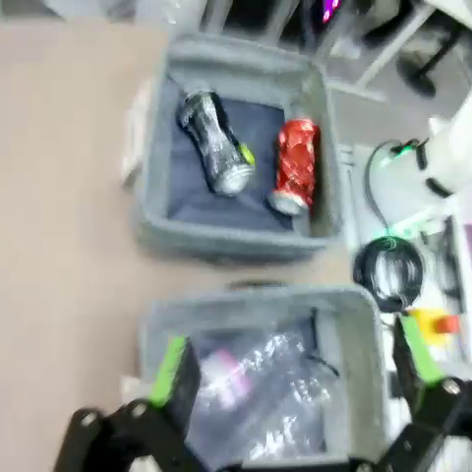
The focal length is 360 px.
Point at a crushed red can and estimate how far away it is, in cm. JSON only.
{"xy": [292, 197], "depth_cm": 41.8}
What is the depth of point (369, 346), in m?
0.350
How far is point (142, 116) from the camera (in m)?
0.430
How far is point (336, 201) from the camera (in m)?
0.409
